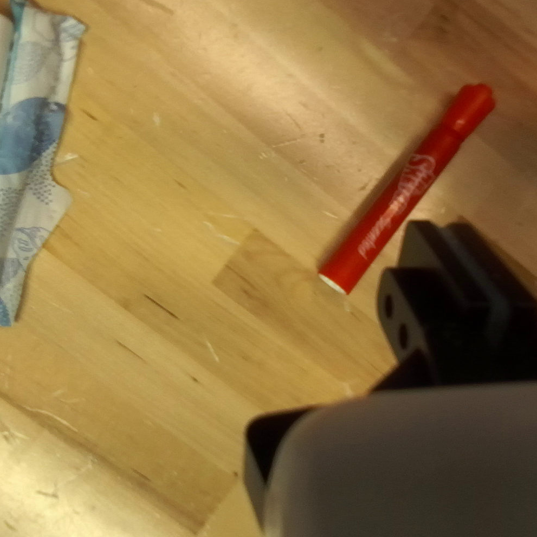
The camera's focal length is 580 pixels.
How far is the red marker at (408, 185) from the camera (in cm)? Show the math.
Actual size ≈ 12.1 cm
Endpoints: (330, 285), (488, 86)
Apparent size = √((488 - 330)² + (285 - 86)²) = 254 px
Depth = focal length × actual size / apparent size = 580 × 12.1 / 254 = 27.6 cm
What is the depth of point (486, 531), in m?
0.06
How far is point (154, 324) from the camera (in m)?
0.28
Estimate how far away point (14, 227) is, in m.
0.27
